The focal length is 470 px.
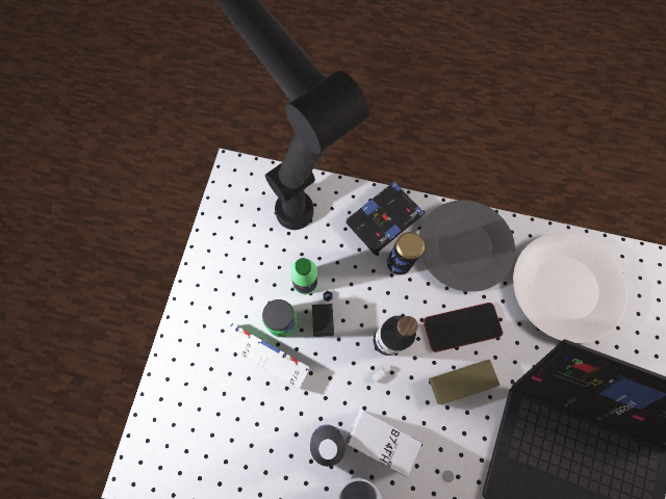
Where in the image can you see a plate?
(467, 245)

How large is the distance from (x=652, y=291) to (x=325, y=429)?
740mm

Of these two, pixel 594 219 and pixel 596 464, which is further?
pixel 594 219

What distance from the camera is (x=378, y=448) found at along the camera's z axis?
2.756 ft

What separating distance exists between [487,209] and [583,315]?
0.947 ft

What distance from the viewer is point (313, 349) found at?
95.4cm

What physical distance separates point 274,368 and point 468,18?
6.444 ft

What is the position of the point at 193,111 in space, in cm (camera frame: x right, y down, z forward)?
(-60.2, -59.2, 201.6)

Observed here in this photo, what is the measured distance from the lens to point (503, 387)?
3.100 ft

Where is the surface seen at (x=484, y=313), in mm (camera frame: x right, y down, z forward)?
(309, 131, 978)

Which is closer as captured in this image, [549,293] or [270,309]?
[270,309]

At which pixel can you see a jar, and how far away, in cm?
[279, 318], 86.9 cm

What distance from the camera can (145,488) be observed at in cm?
87.2

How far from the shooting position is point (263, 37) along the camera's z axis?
575 millimetres

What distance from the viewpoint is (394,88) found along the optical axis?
2074 mm

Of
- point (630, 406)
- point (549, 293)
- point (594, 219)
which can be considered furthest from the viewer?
point (594, 219)

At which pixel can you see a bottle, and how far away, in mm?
(327, 445), 785 mm

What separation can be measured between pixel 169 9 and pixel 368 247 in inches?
70.94

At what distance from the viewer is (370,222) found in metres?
1.01

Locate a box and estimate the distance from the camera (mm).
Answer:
[384,217], 1012 mm

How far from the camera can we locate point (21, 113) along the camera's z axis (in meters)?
1.99
